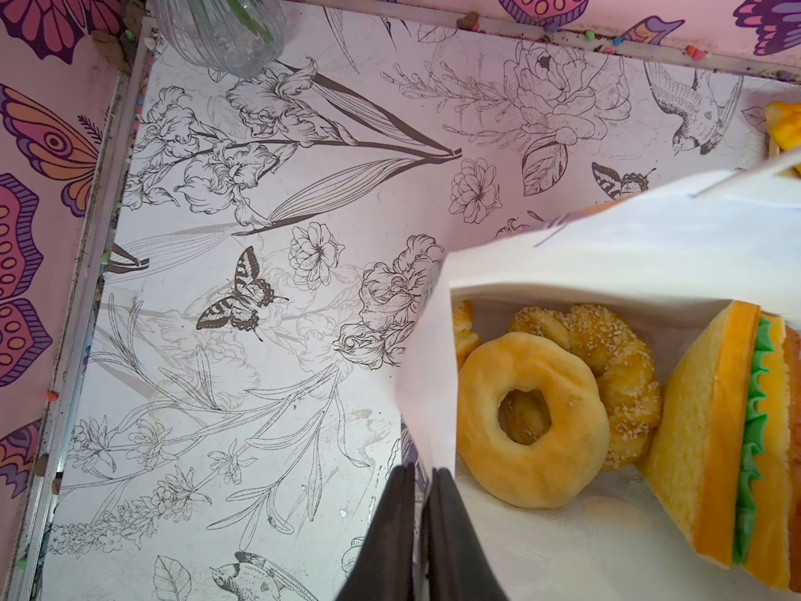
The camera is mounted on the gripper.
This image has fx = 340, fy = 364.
With respect to the gripper, is the sandwich at pixel (x=749, y=441) located on the left or on the right? right
Ignoring left-right and up-down, how far ahead of the fingers along the tool axis is the sandwich at pixel (x=749, y=441)? about 4.4 centimetres
Distance from the end of the fingers to the seeded twist at pixel (x=618, y=358), please. about 13.9 centimetres
